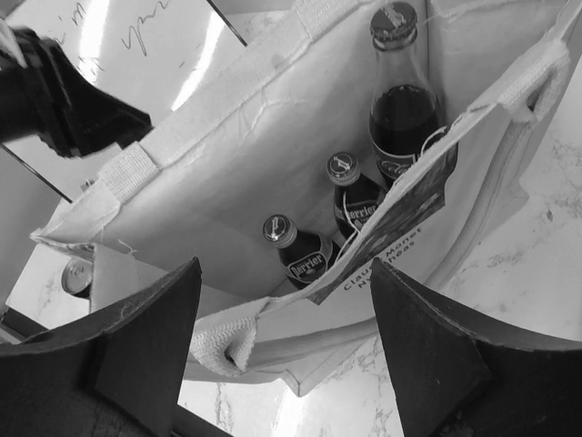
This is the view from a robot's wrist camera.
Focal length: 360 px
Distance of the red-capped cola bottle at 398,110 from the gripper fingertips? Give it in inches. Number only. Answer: 7.3
